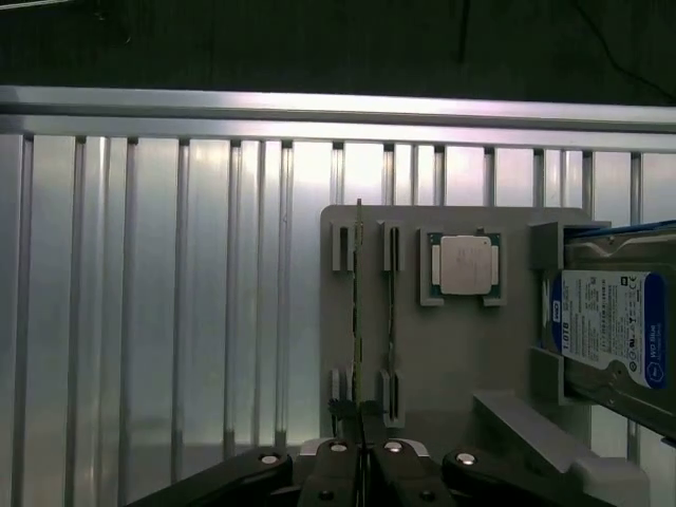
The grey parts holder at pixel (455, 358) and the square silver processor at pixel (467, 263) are 7 centimetres apart.
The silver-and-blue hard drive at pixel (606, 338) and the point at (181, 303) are 29 centimetres apart.
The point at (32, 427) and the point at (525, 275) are 39 centimetres apart.
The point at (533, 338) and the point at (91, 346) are 34 centimetres apart.
